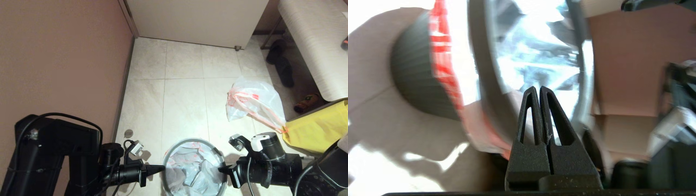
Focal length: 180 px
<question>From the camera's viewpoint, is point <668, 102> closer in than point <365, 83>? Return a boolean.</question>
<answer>False</answer>
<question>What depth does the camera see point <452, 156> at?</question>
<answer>41.8 centimeters</answer>
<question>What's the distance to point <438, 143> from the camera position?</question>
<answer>38.9 centimeters</answer>
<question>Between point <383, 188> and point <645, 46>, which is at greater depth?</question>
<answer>Point <645, 46></answer>
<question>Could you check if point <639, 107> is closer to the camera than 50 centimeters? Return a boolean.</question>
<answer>False</answer>
